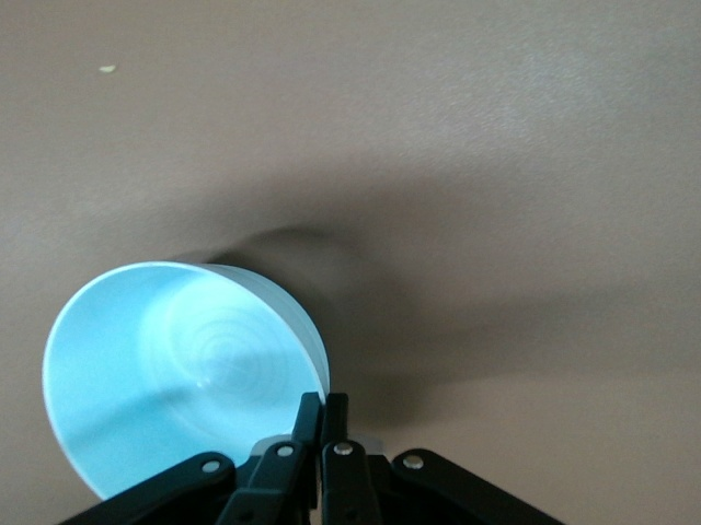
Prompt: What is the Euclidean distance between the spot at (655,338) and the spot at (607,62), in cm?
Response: Around 10.9 cm.

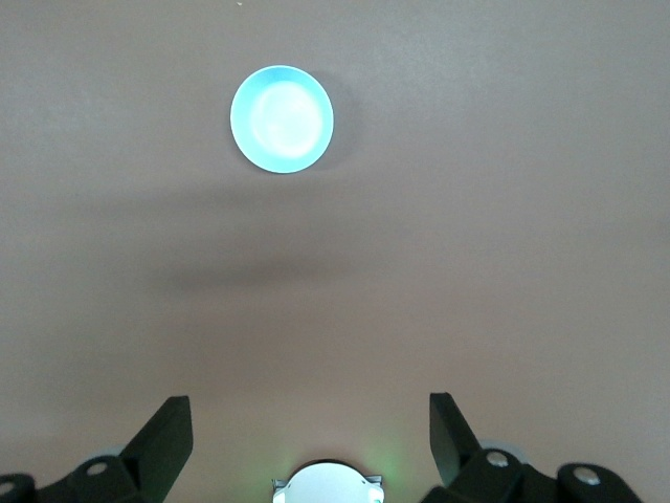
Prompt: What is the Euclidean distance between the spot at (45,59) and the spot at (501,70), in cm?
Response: Around 55.4 cm.

